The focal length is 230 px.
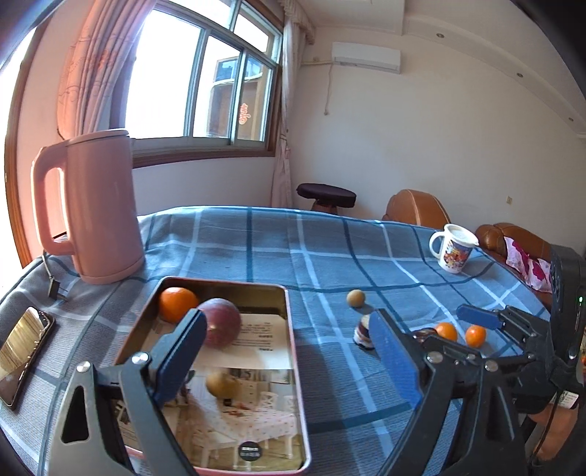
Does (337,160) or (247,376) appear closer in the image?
(247,376)

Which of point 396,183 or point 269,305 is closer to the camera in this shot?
point 269,305

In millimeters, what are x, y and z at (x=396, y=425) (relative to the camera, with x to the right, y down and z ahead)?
(102, 162, 140)

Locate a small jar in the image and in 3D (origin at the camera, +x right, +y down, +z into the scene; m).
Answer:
(361, 331), at (0.086, 0.093, 0.235)

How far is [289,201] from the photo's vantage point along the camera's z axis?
2591 millimetres

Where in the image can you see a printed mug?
[454,249]

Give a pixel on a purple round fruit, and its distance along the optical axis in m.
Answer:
(222,326), 0.199 m

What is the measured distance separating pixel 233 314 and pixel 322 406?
12.4 centimetres

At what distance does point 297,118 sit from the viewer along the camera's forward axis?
2330 mm

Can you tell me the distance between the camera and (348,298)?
1.010 ft

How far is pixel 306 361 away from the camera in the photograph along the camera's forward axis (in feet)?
0.71

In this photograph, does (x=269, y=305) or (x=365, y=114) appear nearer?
(x=269, y=305)

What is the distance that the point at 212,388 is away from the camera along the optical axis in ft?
0.50

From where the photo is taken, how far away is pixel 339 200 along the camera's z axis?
2065 millimetres

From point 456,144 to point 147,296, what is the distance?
9.477 feet

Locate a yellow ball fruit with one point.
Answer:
(355, 297)

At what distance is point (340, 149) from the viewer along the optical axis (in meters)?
2.33

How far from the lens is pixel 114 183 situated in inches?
9.72

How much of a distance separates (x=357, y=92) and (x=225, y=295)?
268.4 cm

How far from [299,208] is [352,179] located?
72.4 centimetres

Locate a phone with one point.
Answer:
[20, 348]

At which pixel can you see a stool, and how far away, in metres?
[326,192], 2.074 metres

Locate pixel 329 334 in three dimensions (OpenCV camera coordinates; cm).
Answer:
(5.1, 9.9, 25.0)
